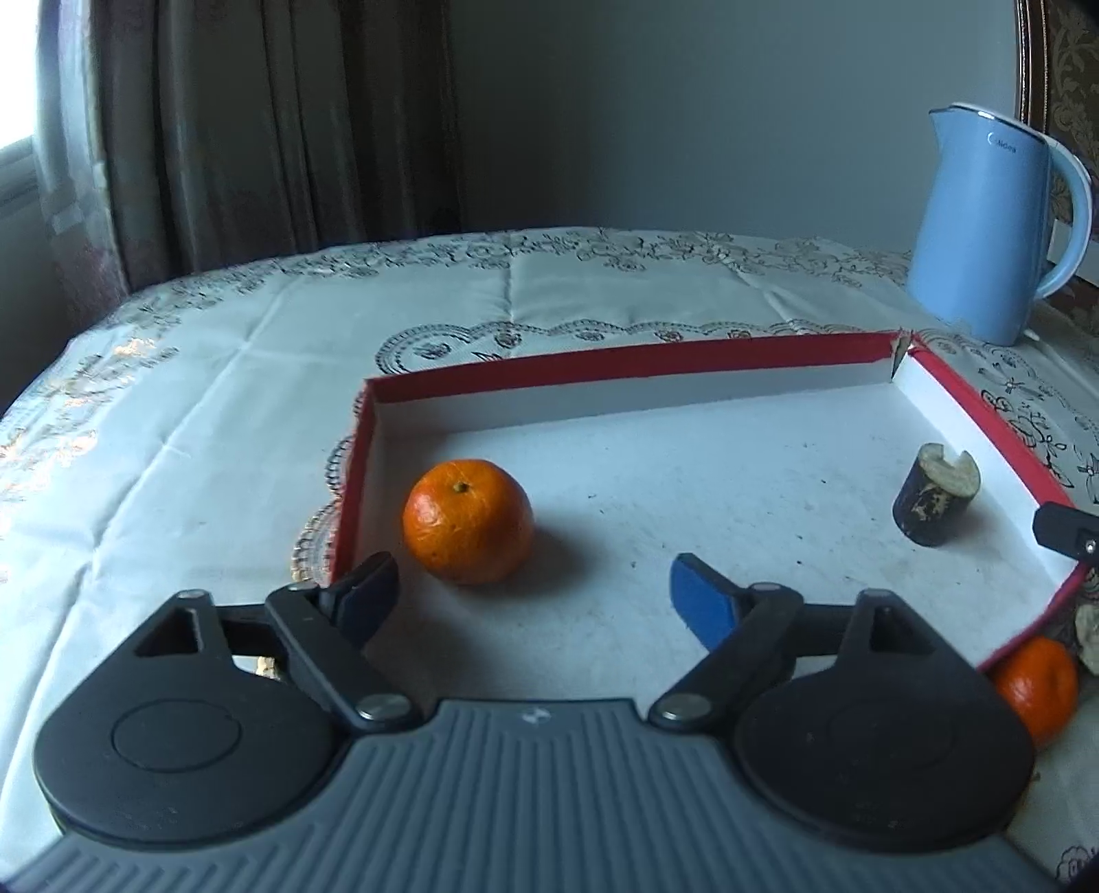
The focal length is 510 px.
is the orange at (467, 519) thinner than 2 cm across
No.

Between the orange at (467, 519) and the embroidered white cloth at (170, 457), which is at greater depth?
the embroidered white cloth

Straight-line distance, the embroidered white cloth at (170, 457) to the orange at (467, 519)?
My estimate is 197 mm.

